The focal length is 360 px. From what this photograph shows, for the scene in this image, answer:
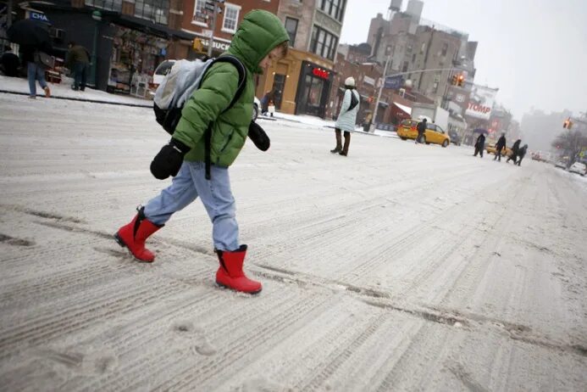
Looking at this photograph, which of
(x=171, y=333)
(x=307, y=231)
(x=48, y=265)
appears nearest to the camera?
(x=171, y=333)

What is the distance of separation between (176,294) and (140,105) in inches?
485

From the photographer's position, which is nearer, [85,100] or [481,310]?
[481,310]

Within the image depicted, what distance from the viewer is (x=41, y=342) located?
1.57m

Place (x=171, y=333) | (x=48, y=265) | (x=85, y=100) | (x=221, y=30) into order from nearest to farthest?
(x=171, y=333) → (x=48, y=265) → (x=85, y=100) → (x=221, y=30)

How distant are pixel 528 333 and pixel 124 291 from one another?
2.53m

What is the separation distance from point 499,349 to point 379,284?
0.82 meters

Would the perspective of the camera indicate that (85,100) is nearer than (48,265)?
No

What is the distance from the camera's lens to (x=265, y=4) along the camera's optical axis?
28125 mm

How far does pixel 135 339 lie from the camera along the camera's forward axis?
1684 mm

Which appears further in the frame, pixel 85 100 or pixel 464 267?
pixel 85 100

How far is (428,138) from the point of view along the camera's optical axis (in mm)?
29266

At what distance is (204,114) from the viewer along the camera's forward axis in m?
1.87

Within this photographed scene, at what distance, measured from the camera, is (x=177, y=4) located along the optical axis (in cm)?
2730

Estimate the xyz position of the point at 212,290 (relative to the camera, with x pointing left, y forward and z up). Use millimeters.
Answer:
(501, 2199, -582)

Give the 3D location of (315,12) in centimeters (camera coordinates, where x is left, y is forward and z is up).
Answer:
(-180, 2923, 1502)

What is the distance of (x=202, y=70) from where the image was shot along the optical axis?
2033mm

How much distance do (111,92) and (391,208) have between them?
1463 centimetres

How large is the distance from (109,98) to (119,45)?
4.41 metres

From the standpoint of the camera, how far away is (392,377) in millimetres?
1729

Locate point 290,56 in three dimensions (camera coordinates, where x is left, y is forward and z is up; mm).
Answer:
(211, 29609, 11563)

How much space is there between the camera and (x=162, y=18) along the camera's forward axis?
27.7 meters

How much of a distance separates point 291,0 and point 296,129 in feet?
58.8
